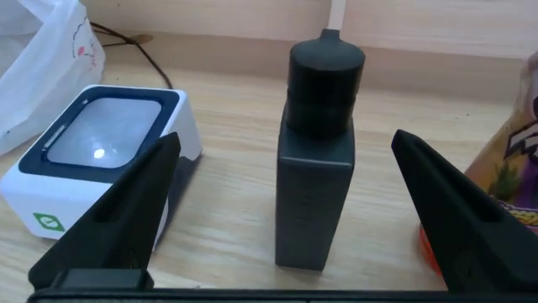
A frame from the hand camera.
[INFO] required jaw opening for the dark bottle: 3.4 cm.
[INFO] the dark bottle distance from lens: 12.3 cm.
